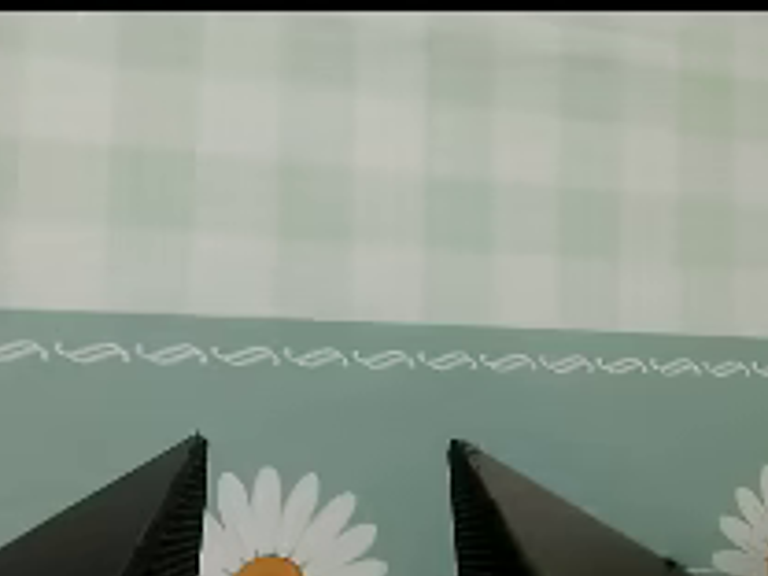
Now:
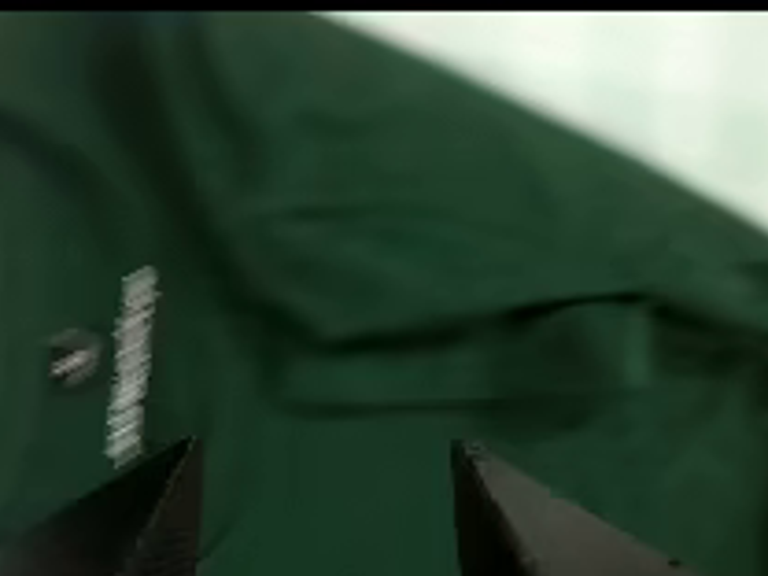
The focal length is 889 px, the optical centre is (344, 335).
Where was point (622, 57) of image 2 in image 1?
out of view
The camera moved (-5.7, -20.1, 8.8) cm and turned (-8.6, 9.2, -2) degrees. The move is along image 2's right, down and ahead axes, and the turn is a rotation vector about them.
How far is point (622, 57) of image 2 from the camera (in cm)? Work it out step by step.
Match in image 1: out of view, so can't triangulate
Depth by eye ≈ 36.5 cm
